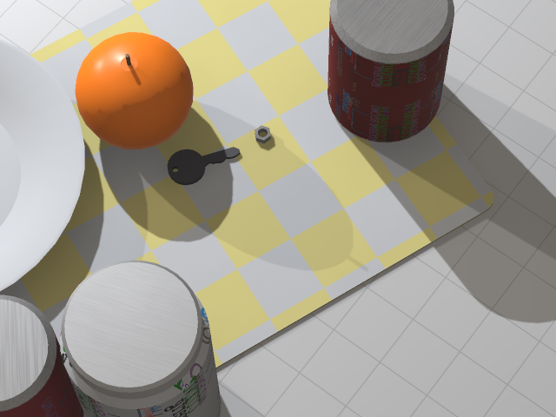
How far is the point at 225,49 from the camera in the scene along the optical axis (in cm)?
105.8

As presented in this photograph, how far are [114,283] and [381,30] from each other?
9.06 inches

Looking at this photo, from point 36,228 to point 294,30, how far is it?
8.69 inches

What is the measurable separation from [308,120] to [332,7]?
0.110m

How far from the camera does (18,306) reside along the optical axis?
2.796 feet

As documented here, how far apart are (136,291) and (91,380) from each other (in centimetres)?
5.2

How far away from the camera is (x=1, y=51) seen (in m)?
1.036

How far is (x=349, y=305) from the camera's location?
38.68 inches

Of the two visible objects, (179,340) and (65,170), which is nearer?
(179,340)

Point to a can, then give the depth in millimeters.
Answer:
(387, 64), 932 millimeters

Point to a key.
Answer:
(195, 164)

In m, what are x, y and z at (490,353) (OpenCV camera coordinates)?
(0.129, 0.088, 0.968)

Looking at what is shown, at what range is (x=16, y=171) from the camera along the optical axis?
101.8cm

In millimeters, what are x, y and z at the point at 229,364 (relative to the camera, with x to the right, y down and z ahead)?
(-29, 95, 968)

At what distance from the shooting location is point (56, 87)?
3.351ft

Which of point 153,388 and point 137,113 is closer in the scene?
point 153,388

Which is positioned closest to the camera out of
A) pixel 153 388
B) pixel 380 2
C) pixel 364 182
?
pixel 153 388

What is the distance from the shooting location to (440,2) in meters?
0.942

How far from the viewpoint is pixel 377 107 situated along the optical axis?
98.0 centimetres
